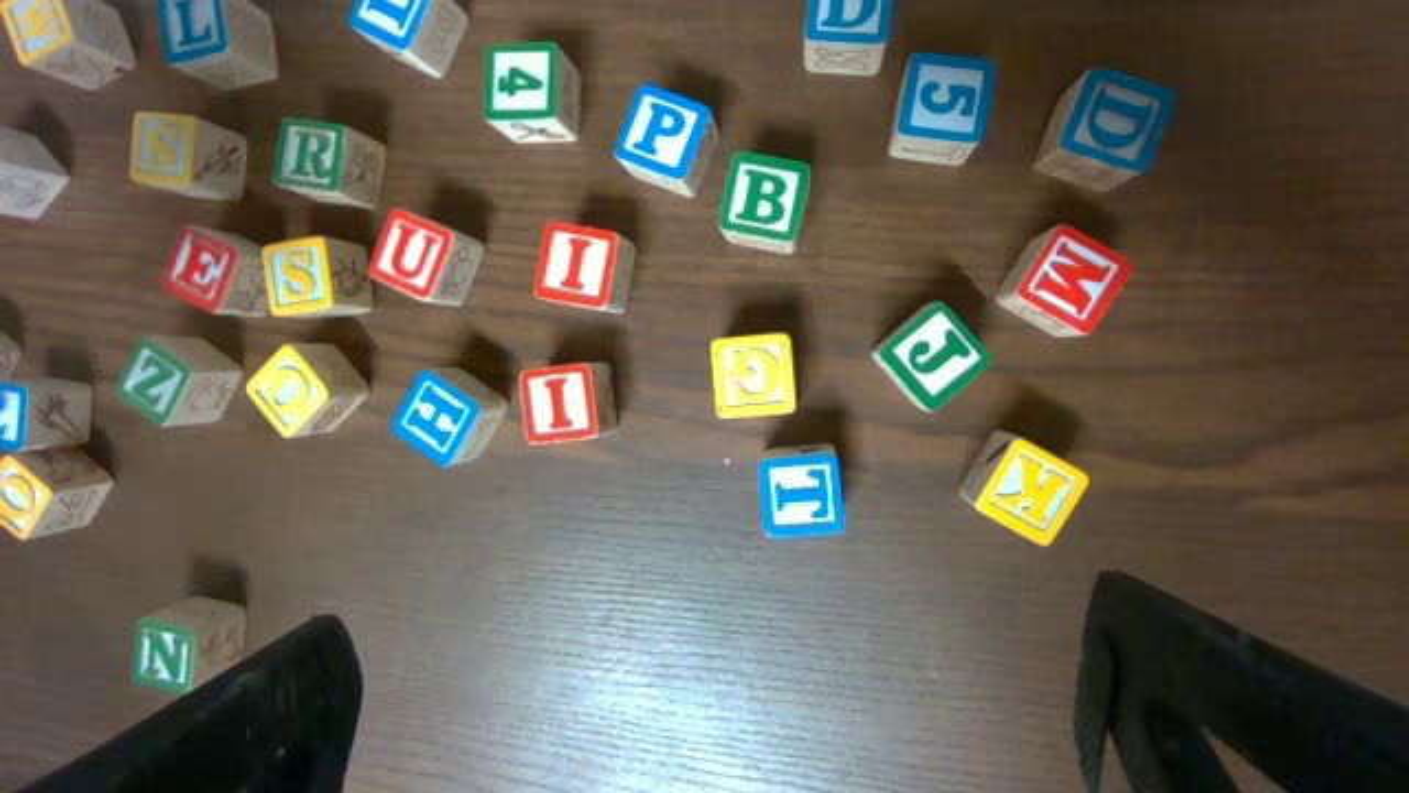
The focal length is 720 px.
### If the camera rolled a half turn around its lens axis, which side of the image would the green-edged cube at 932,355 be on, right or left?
Left

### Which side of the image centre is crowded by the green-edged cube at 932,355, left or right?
Right

